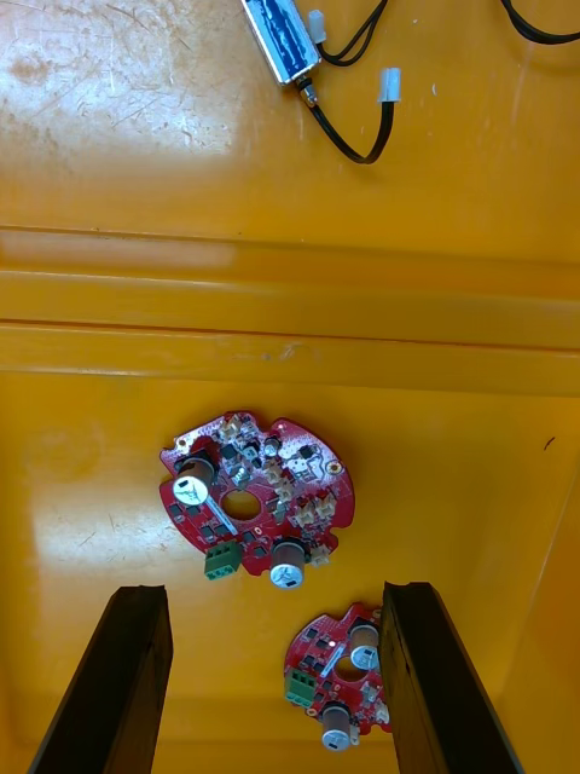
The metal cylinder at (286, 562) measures 0.015 m across.
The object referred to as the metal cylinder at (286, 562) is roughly 0.021 m long.
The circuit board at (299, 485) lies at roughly 0.216 m from the camera.
